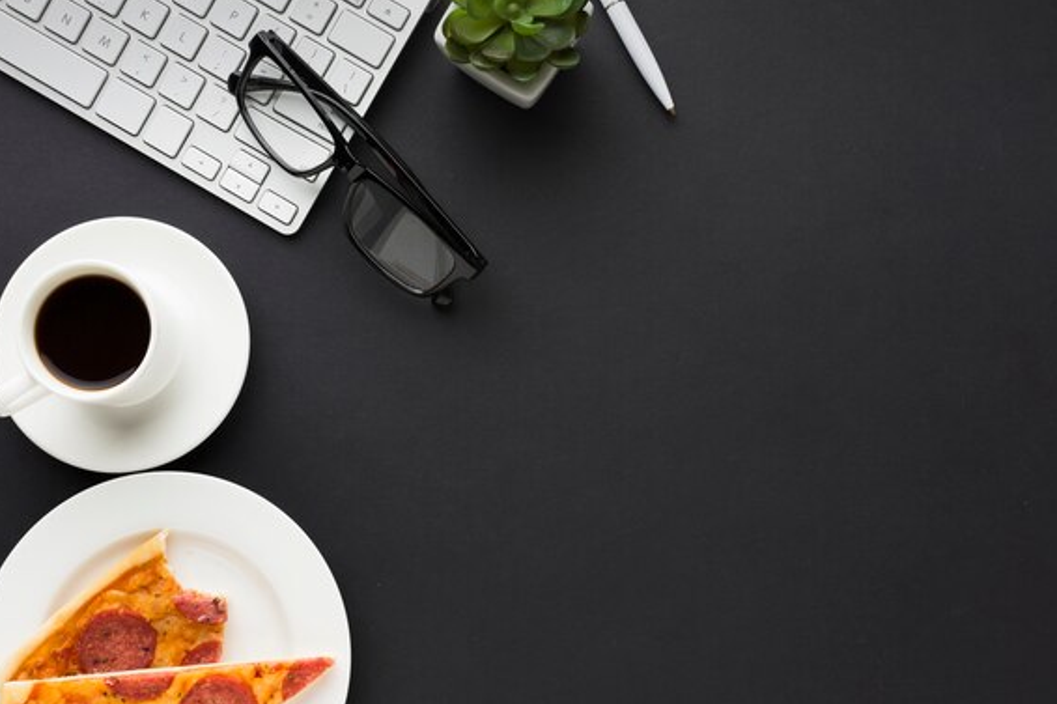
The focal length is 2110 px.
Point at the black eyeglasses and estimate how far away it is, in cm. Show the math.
Location: (366, 165)
Endpoints: (247, 56), (454, 282)
Span in the image = √((454 − 247)² + (282 − 56)²) = 306 px
Actual span ≈ 13.1 cm
Distance = focal length × actual span / span in the image = 2110 × 13.1 / 306 = 90.3 cm
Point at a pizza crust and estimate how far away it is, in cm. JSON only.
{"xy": [75, 604], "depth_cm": 88.9}
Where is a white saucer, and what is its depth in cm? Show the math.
Location: (193, 376)
Endpoints: (101, 471), (174, 228)
Span in the image = √((174 − 101)² + (471 − 228)²) = 254 px
Actual span ≈ 10.7 cm
Distance = focal length × actual span / span in the image = 2110 × 10.7 / 254 = 88.9 cm
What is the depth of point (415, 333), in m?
0.924
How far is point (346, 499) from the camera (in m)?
0.919
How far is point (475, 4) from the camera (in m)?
0.871
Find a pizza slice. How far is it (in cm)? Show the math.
Location: (126, 624)
Endpoints: (0, 669), (225, 600)
Span in the image = √((225 − 0)² + (669 − 600)²) = 235 px
Actual span ≈ 10.0 cm
Distance = focal length × actual span / span in the image = 2110 × 10.0 / 235 = 89.8 cm
